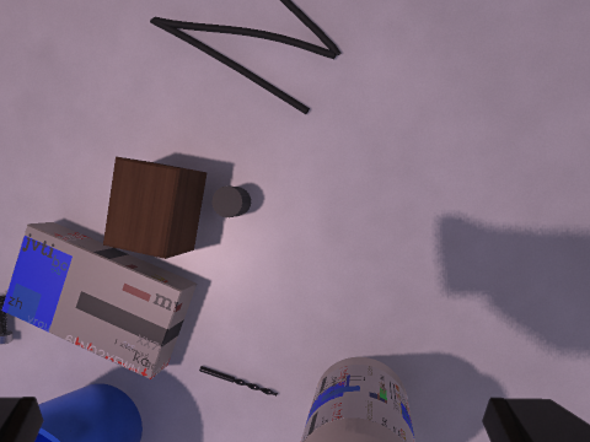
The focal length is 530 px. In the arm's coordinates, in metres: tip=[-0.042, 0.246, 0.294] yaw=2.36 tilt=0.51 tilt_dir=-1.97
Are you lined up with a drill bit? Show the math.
Drill bit: at (235, 379)
Spot straight below the gripper: (340, 257)
Gap right in the picture ≈ -0.063 m
Gap up in the picture ≈ -0.078 m
Picture right, in the arm's axes = (cos(yaw), sin(yaw)) = (cos(2.36), sin(2.36)) = (-0.710, 0.704)
Picture up, in the arm's axes = (-sin(yaw), cos(yaw)) = (-0.704, -0.710)
Move = gap right × picture right + gap up × picture up = -0.063 × (-0.710, 0.704) + (-0.078) × (-0.704, -0.710) = (0.100, 0.011) m
Goal = tip + move = (-0.042, 0.246) + (0.100, 0.011) = (0.058, 0.257) m
Length of the move = √(0.100² + 0.011²) = 0.101 m
Lined up (within 0.02 m)? 0.101 ≥ 0.02, so no
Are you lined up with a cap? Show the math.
Cap: at (231, 201)
Spot straight below the gripper: (340, 257)
Gap right in the picture ≈ -0.059 m
Gap up in the picture ≈ 0.031 m
Picture right, in the arm's axes = (cos(yaw), sin(yaw)) = (cos(2.36), sin(2.36)) = (-0.710, 0.704)
Picture up, in the arm's axes = (-sin(yaw), cos(yaw)) = (-0.704, -0.710)
Move = gap right × picture right + gap up × picture up = -0.059 × (-0.710, 0.704) + 0.031 × (-0.704, -0.710) = (0.020, -0.064) m
Goal = tip + move = (-0.042, 0.246) + (0.020, -0.064) = (-0.022, 0.182) m
Length of the move = √(0.020² + (-0.064)²) = 0.067 m
Lined up (within 0.02 m)? 0.067 ≥ 0.02, so no
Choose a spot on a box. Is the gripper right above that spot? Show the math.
Box: at (98, 297)
Spot straight below the gripper: (340, 257)
Gap right in the picture ≈ -0.139 m
Gap up in the picture ≈ -0.025 m
Picture right, in the arm's axes = (cos(yaw), sin(yaw)) = (cos(2.36), sin(2.36)) = (-0.710, 0.704)
Picture up, in the arm's axes = (-sin(yaw), cos(yaw)) = (-0.704, -0.710)
Move = gap right × picture right + gap up × picture up = -0.139 × (-0.710, 0.704) + (-0.025) × (-0.704, -0.710) = (0.116, -0.080) m
Goal = tip + move = (-0.042, 0.246) + (0.116, -0.080) = (0.074, 0.166) m
Length of the move = √(0.116² + (-0.080)²) = 0.141 m
Lined up (within 0.02 m)? 0.141 ≥ 0.02, so no
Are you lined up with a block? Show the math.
Block: at (154, 208)
Spot straight below the gripper: (340, 257)
Gap right in the picture ≈ -0.095 m
Gap up in the picture ≈ 0.029 m
Picture right, in the arm's axes = (cos(yaw), sin(yaw)) = (cos(2.36), sin(2.36)) = (-0.710, 0.704)
Picture up, in the arm's axes = (-sin(yaw), cos(yaw)) = (-0.704, -0.710)
Move = gap right × picture right + gap up × picture up = -0.095 × (-0.710, 0.704) + 0.029 × (-0.704, -0.710) = (0.047, -0.087) m
Goal = tip + move = (-0.042, 0.246) + (0.047, -0.087) = (0.005, 0.159) m
Length of the move = √(0.047² + (-0.087)²) = 0.099 m
Lined up (within 0.02 m)? 0.099 ≥ 0.02, so no
